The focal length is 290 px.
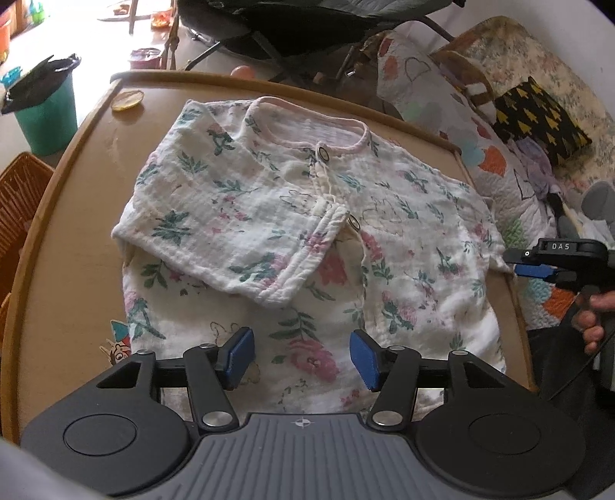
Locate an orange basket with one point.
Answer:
(19,192)

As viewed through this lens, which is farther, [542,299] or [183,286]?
[542,299]

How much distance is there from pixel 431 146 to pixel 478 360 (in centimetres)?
36.9

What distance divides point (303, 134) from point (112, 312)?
22.8cm

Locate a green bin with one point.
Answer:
(44, 112)

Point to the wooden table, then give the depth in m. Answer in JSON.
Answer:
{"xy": [77, 239], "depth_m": 0.152}

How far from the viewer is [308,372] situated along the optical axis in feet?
0.524

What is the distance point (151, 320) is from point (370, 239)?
0.168m

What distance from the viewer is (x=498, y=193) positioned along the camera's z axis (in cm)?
67.0

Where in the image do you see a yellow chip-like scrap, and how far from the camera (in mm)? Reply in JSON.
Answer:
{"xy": [128, 100], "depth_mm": 211}

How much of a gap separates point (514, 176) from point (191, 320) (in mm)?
898

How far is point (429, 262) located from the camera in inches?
9.56

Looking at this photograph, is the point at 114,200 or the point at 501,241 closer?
the point at 114,200

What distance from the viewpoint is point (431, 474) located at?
4.1cm

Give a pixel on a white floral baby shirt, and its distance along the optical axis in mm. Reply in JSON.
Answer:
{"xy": [307, 239], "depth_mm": 191}

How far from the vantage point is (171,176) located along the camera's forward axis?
171 mm

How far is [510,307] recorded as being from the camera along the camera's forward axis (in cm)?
27.5

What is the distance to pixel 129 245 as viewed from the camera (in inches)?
5.89

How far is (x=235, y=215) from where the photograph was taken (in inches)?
7.37

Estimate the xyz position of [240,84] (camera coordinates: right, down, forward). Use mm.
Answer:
(-72, -203, 271)

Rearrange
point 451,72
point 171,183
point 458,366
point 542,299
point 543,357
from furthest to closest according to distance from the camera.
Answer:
point 451,72 → point 542,299 → point 543,357 → point 171,183 → point 458,366

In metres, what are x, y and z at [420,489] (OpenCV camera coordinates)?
(0.021, 0.041, 0.037)

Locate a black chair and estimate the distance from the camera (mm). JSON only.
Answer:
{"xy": [300, 27], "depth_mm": 547}
